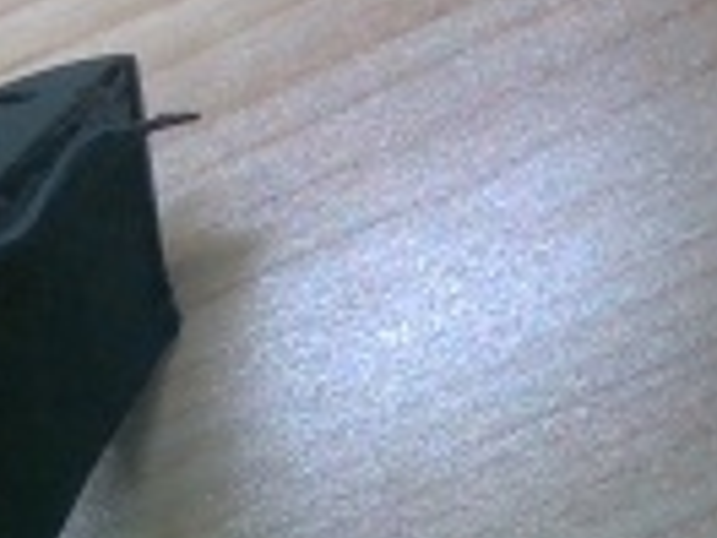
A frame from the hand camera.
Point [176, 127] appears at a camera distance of 113 millimetres.
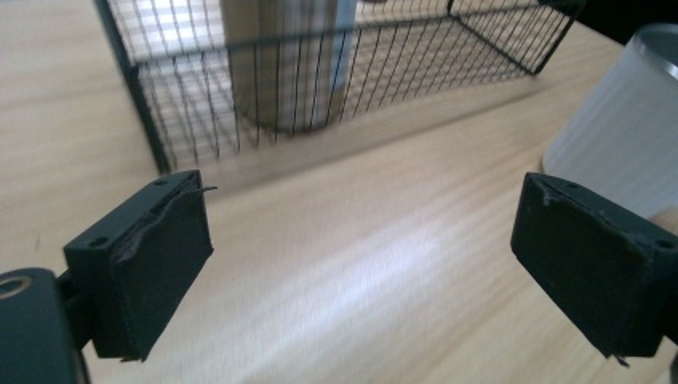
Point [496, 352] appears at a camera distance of 176 millimetres.
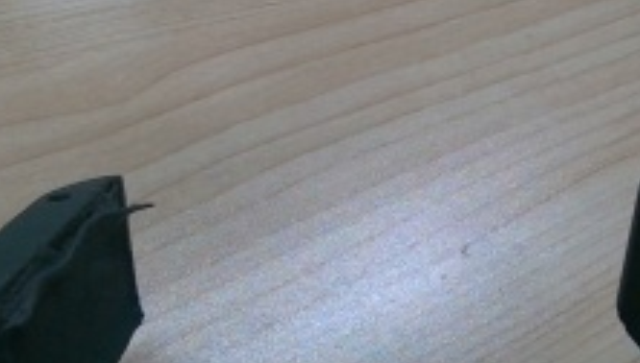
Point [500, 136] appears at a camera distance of 167 millimetres.
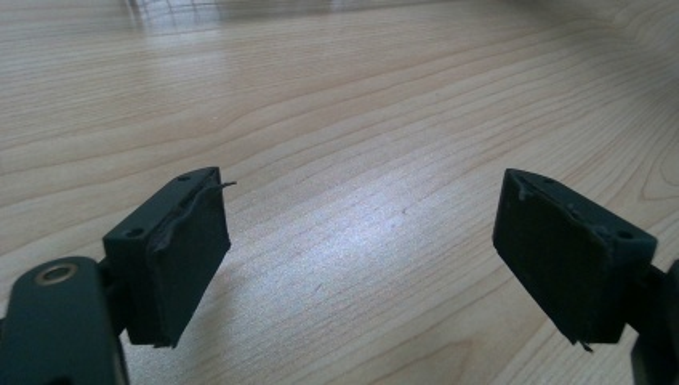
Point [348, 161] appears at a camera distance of 158 millimetres.
